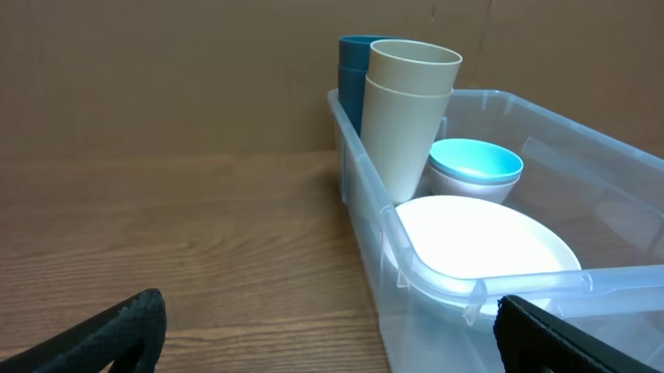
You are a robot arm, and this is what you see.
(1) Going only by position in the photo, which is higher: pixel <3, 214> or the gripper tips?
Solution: Pixel <3, 214>.
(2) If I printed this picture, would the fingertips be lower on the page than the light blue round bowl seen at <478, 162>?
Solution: Yes.
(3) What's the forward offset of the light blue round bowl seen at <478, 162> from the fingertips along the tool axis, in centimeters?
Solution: About 35.7 centimeters.
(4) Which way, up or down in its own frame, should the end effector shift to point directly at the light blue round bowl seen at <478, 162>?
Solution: Down.
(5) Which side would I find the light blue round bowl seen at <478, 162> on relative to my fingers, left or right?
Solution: Right.
